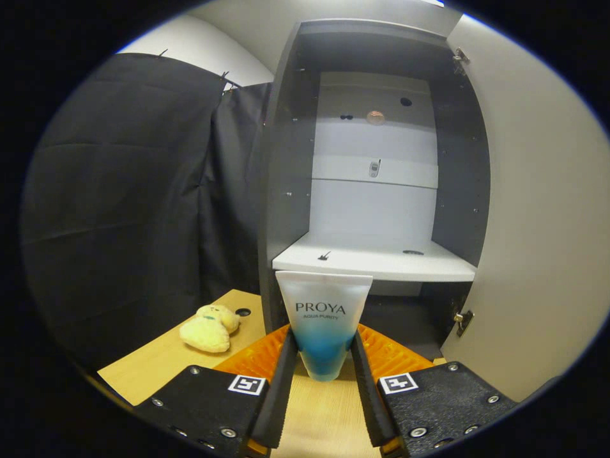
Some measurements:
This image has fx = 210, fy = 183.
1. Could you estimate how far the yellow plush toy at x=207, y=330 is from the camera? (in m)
0.160 m.
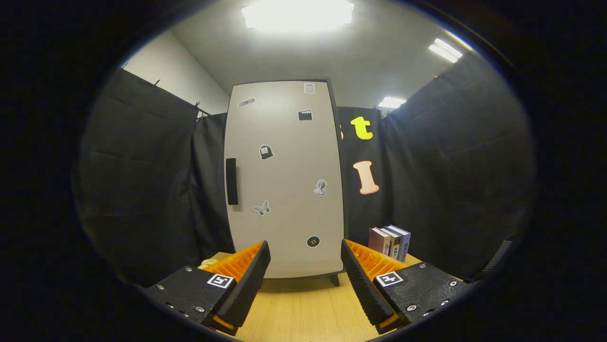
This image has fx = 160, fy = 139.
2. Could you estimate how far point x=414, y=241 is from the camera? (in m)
1.006 m.
